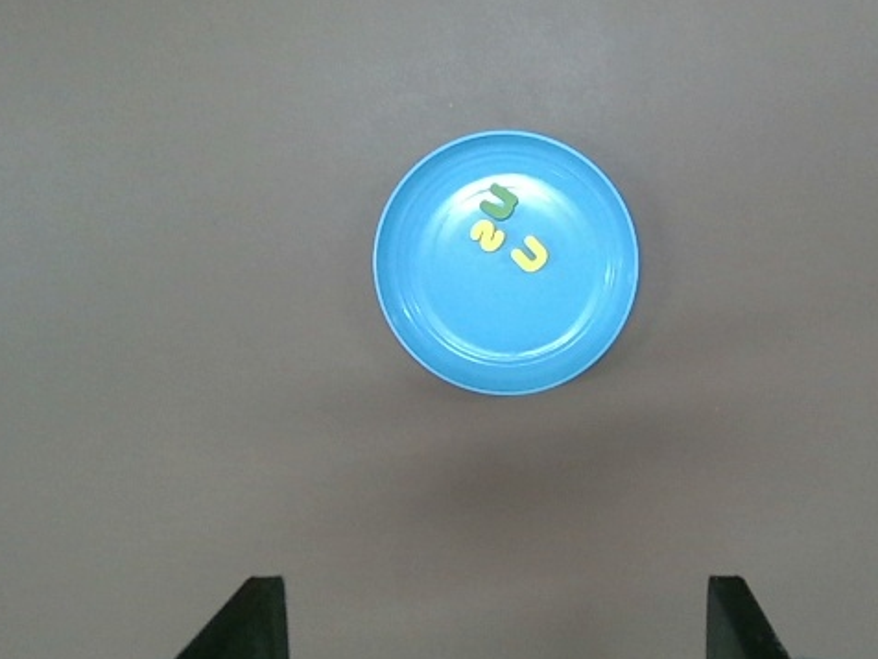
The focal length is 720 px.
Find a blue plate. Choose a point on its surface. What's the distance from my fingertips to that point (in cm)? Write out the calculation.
Where the fingertips would meet: at (499, 592), depth: about 16.4 cm
Blue plate: at (502, 333), depth: about 55.9 cm
Forward = object depth - fingertip depth = 55.9 - 16.4 = 39.5 cm
Right of the fingertips: about -2.2 cm
Down from the fingertips: about -5.4 cm
Straight-line distance = sqrt(forward^2 + right^2 + down^2) = sqrt(39.5^2 + (-2.2)^2 + (-5.4)^2) = 39.9 cm
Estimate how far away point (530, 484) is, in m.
0.587
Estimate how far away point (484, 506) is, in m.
0.589
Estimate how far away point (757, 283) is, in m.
0.564
